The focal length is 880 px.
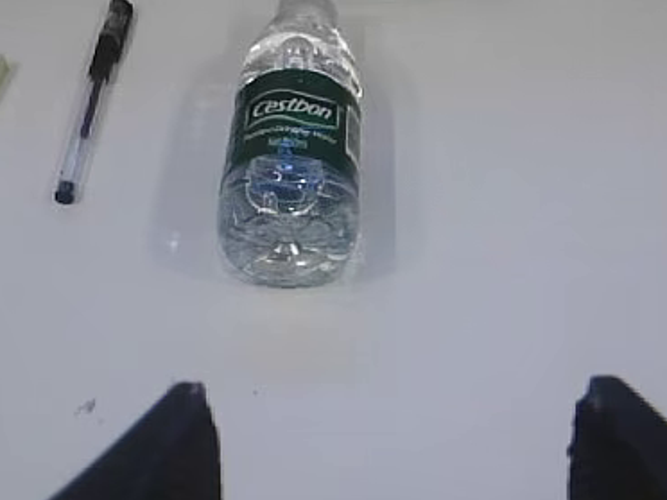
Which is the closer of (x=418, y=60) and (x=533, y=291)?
(x=533, y=291)

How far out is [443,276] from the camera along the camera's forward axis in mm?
400

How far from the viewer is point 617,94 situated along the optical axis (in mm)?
468

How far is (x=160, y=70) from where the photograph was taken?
488 millimetres

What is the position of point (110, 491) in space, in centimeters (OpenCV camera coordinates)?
(-2.2, 2.4, 9.0)

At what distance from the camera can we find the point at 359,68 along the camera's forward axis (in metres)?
0.486

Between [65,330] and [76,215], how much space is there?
6.4 centimetres

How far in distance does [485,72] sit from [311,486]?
252 mm

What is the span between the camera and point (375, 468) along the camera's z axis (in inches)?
13.66

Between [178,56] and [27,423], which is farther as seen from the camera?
[178,56]

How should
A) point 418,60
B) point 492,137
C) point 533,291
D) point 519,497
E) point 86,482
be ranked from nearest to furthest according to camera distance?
point 86,482 < point 519,497 < point 533,291 < point 492,137 < point 418,60

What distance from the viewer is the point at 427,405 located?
362mm

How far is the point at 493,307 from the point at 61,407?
185mm

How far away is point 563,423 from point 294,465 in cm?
10.9

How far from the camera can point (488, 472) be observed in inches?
13.53

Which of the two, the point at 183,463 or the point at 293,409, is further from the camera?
the point at 293,409

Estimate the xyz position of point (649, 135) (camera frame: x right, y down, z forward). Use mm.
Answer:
(166, -60, 449)

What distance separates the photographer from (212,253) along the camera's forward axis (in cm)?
41.2

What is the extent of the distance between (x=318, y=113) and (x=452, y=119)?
0.337 feet

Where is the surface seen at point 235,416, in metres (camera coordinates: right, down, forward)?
(-0.039, 0.067, 0.362)

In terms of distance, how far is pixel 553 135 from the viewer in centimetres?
45.1

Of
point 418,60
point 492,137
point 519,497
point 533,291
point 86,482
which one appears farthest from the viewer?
point 418,60

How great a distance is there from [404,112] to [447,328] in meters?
0.136
